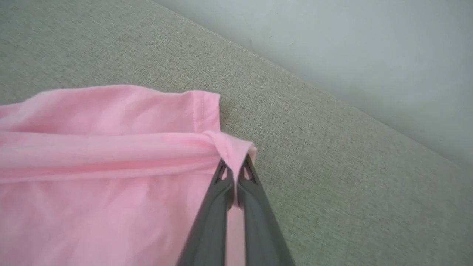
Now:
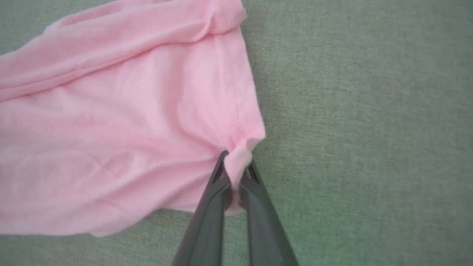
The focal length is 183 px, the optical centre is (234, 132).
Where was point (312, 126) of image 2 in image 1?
out of view
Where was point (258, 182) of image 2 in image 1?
on the gripper
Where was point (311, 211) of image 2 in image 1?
out of view
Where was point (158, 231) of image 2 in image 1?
out of view
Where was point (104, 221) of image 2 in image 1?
out of view
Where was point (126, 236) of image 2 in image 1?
out of view
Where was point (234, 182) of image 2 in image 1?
moved
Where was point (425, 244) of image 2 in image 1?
out of view
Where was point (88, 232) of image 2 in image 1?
out of view
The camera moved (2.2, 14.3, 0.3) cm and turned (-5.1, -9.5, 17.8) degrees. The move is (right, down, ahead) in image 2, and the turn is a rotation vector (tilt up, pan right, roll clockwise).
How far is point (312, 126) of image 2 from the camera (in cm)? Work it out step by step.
Match in image 1: out of view, so can't triangulate
Depth by eye ≈ 10.9 cm
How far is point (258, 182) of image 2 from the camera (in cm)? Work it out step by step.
Match in image 1: it moves with the camera, so can't triangulate
Depth by eye ≈ 7.6 cm
